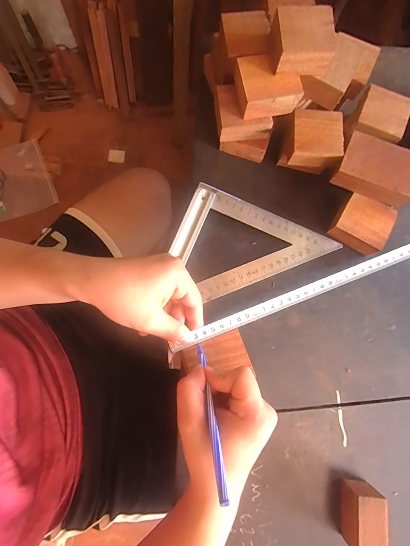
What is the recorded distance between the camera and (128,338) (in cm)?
49.3

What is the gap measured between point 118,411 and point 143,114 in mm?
1228

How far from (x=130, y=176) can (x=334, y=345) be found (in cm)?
50.8

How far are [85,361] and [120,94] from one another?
4.130 feet

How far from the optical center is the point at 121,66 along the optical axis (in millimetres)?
1198

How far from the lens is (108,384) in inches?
18.45

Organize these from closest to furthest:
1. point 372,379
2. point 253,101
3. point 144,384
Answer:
point 253,101 → point 372,379 → point 144,384

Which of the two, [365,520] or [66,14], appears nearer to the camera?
[365,520]

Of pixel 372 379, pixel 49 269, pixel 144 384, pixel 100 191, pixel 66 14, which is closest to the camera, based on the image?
pixel 49 269

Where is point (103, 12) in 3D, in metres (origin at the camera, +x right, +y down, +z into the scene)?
(-0.367, -0.940, 1.043)

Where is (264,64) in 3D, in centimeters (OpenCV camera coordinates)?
(6.3, -22.2, 31.3)

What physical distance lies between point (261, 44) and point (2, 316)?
45.6 cm

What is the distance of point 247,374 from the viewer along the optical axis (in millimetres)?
253

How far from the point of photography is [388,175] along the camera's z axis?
1.067ft

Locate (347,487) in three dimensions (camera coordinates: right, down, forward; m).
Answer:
(0.147, 0.223, 0.309)

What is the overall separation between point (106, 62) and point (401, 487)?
1524mm

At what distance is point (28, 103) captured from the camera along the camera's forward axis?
1.244m

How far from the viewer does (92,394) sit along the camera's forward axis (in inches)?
18.04

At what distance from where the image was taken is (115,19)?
1.074 metres

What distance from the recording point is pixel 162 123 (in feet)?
4.113

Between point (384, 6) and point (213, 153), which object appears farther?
point (384, 6)

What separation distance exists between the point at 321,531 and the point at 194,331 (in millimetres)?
250

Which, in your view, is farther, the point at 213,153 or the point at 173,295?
the point at 213,153
